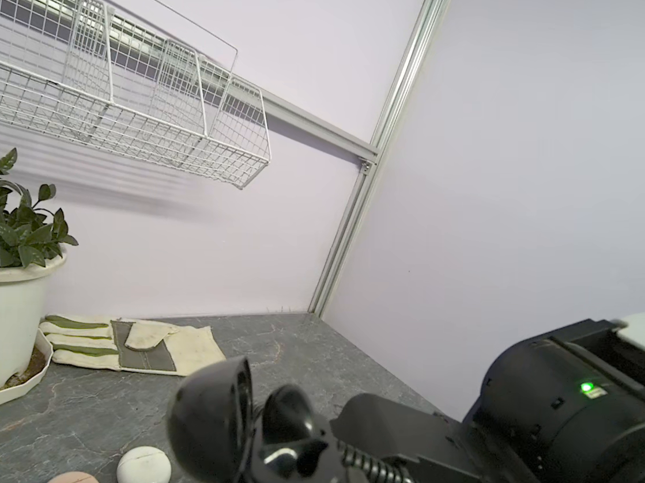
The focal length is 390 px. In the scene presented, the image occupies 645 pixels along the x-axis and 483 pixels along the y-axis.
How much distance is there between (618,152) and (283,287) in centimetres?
65.4

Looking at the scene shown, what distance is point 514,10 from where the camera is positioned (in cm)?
82.4

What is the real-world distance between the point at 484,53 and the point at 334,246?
0.491m

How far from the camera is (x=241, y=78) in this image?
60.3 centimetres

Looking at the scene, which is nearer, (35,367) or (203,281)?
(35,367)

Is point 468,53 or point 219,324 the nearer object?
point 219,324

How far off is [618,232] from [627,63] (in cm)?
25.7

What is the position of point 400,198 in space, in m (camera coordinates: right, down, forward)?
(0.175, -0.089, 0.926)

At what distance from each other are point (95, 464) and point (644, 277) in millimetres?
790

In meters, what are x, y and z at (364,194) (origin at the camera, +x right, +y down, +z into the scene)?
(0.096, -0.102, 0.968)

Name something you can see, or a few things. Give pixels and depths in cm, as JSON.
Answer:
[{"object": "open black charging case", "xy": [210, 414], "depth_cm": 7.7}]

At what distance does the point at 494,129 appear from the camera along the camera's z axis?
0.817 meters

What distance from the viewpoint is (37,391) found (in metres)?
0.392

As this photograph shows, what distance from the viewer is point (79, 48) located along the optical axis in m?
0.450

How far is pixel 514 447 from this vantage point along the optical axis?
0.585ft

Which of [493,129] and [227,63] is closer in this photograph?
[227,63]

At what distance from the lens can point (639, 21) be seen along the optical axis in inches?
27.52

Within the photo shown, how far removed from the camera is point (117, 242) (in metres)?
0.585
